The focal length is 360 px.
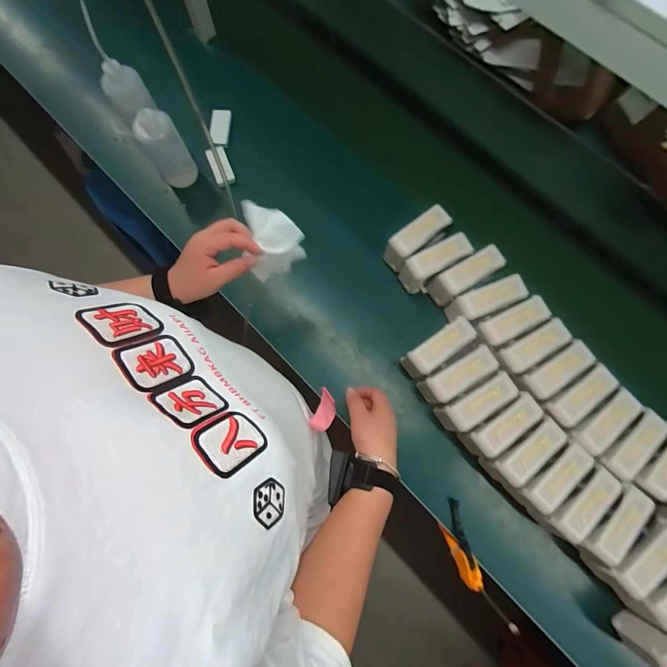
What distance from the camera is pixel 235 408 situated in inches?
11.37

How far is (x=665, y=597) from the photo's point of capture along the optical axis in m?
0.514

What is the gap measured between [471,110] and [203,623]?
3.581 ft

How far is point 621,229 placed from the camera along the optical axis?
2.725 feet

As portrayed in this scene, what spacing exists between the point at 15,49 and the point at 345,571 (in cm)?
161.0

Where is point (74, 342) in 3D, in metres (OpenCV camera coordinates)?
(-0.174, 0.006, 0.241)

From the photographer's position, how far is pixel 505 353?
0.617 metres

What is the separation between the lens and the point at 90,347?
0.245m

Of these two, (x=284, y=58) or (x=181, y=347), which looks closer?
(x=181, y=347)

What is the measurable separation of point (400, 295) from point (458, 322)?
216 millimetres

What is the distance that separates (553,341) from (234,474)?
0.579 meters

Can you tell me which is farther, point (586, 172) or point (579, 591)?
point (586, 172)

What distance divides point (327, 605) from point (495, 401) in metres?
0.388

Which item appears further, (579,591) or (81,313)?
(579,591)

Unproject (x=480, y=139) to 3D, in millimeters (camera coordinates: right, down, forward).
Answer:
(381, -504, 932)

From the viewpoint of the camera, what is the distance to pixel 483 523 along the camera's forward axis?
63.8cm

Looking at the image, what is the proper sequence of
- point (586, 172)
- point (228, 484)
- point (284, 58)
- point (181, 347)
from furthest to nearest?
point (284, 58)
point (586, 172)
point (181, 347)
point (228, 484)

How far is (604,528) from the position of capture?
0.541m

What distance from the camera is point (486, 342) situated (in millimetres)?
627

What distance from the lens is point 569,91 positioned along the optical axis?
774 mm

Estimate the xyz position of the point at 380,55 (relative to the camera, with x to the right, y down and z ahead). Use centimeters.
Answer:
(12.7, -74.2, 95.5)

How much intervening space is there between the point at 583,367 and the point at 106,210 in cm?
135.3

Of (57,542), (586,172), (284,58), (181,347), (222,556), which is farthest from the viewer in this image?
(284,58)
